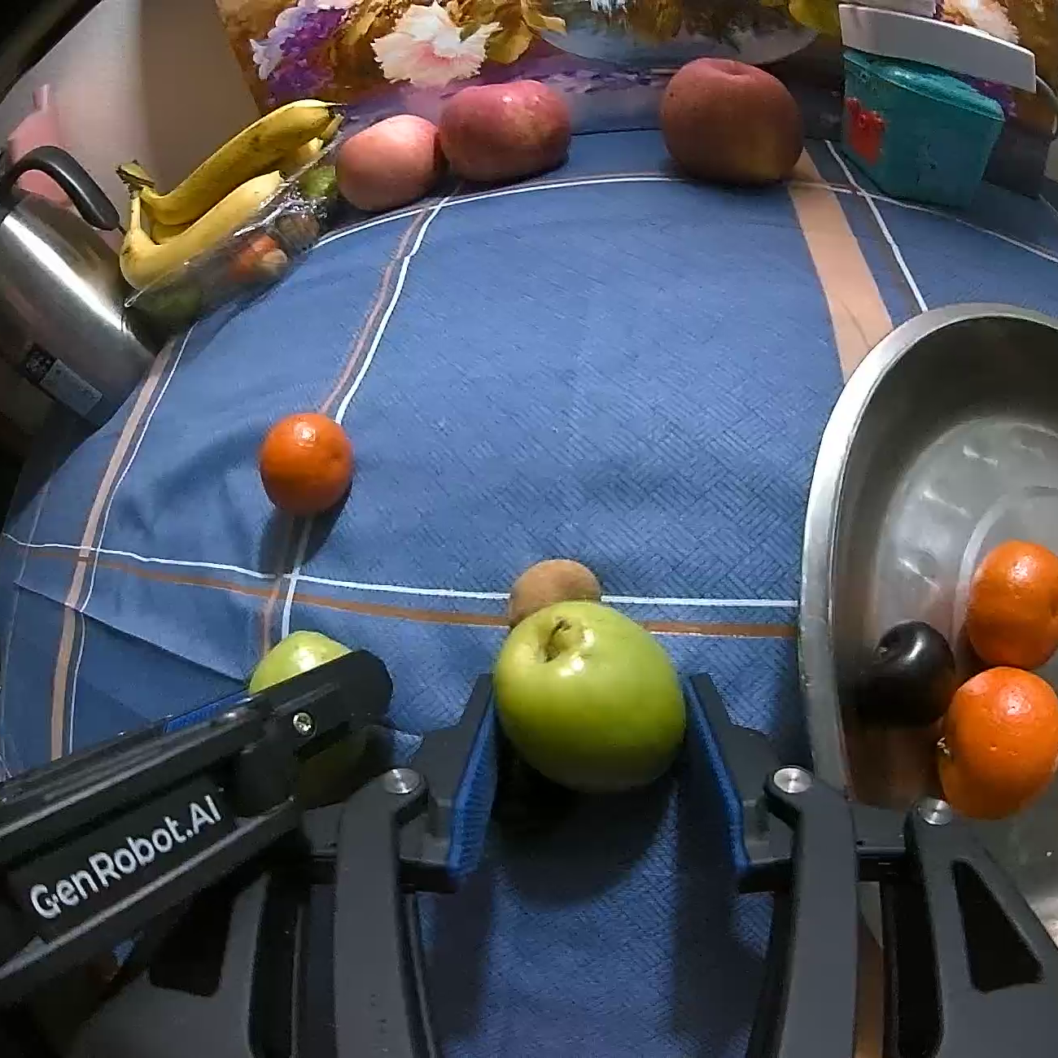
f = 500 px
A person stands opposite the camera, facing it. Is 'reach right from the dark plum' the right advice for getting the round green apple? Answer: yes
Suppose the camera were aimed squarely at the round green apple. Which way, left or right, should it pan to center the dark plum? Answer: right
